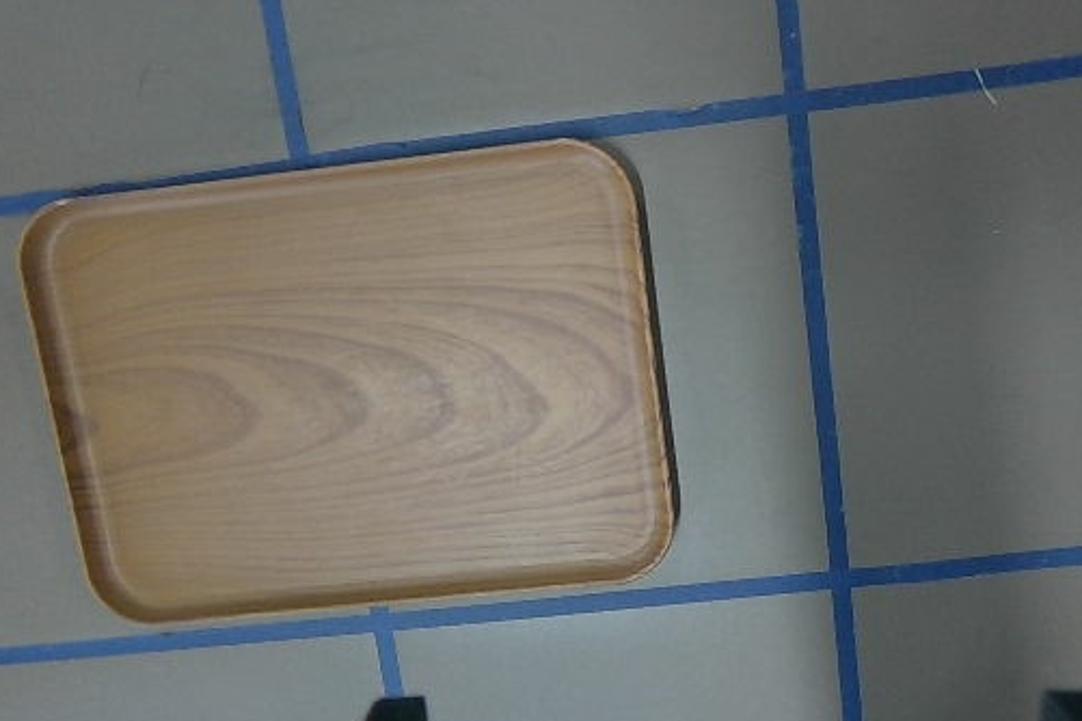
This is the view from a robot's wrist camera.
Would the tray near x=366, y=381 go between two walls 760 millimeters apart? True or false?
True

